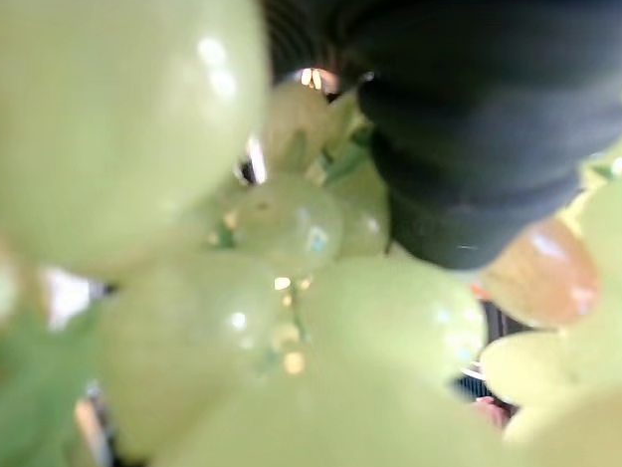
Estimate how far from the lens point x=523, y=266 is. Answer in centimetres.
Depth: 7.3 centimetres.
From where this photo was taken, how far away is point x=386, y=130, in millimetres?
64 millimetres.
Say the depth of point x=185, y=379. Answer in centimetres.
Close to 5.9 centimetres.
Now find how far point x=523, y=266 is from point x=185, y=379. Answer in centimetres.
My estimate is 7.9 centimetres.
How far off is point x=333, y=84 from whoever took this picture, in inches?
Around 3.0 inches.
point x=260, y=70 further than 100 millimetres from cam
No.
